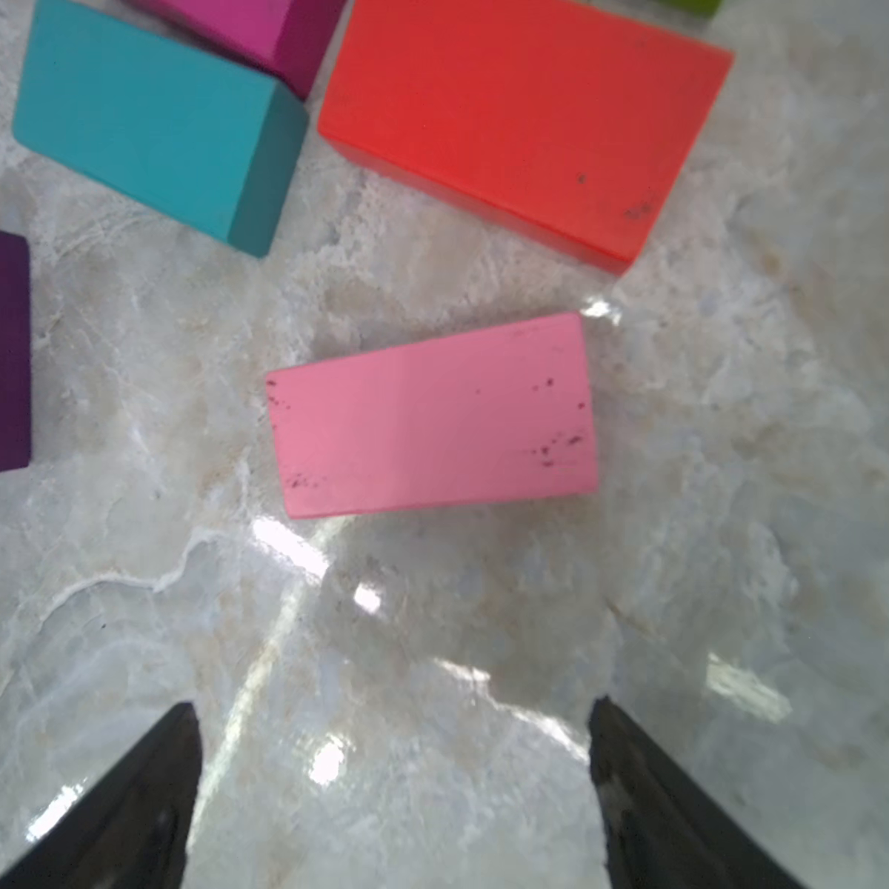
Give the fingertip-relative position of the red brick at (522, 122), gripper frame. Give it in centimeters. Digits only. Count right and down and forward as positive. (1.9, -9.5, 3.2)
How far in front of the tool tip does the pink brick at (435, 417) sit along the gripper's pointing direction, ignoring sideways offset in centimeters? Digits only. 2.2
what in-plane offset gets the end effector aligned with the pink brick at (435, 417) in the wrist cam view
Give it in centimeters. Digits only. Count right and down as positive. (0.5, -5.1)
